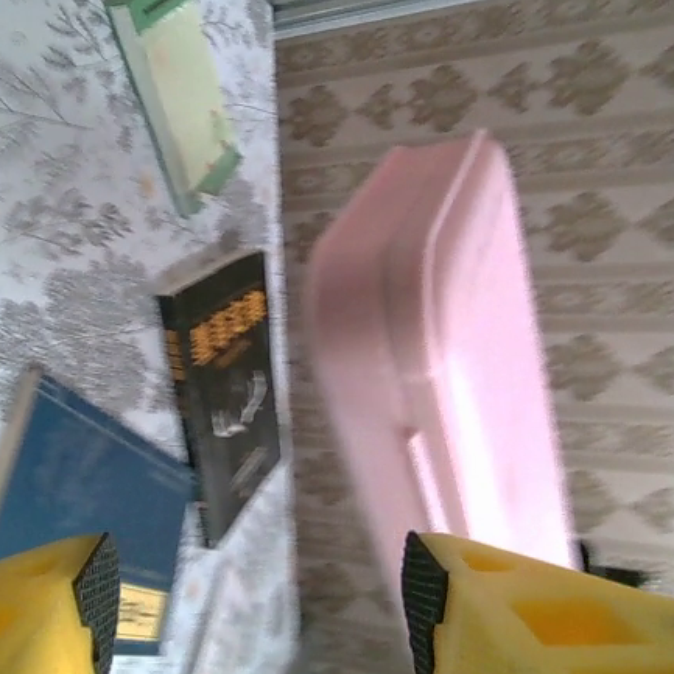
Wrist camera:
Q1. After rotating the photo 90 degrees counterclockwise, is the black book @ column 215, row 301 lower or higher than the blue book @ column 69, row 475?
A1. higher

Q2. To shift a zoomed-in viewing window from the blue book @ column 69, row 475 over to the black book @ column 215, row 301, would the window move left or right?
A2. right

Q3. Trimming the picture strip by strip from its bottom, does the black book @ column 215, row 301 survive longer than the blue book @ column 69, row 475?
A3. yes

Q4. To stretch a string straight from the camera to one object, which needs the shorter string, the black book @ column 215, row 301 or the blue book @ column 69, row 475?
A4. the blue book

Q5. If depth keying removed only the more distant of the blue book @ column 69, row 475 and the black book @ column 215, row 301, would the black book @ column 215, row 301 disappear from the picture?
A5. yes

